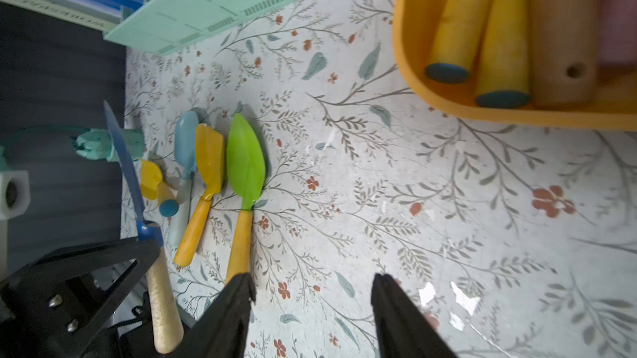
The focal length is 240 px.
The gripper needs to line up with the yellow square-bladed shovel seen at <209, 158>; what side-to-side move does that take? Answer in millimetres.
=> Around 142 mm left.
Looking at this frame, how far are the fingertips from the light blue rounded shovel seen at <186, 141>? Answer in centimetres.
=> Around 35.7 cm, I'd say.
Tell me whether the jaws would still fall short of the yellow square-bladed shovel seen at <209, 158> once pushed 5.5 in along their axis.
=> yep
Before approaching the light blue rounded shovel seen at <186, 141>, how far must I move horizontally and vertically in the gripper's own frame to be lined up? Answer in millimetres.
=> It's 205 mm left and 73 mm down in the gripper's frame.
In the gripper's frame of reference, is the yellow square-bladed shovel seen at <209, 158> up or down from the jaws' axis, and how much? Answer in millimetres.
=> Move the gripper 66 mm down.
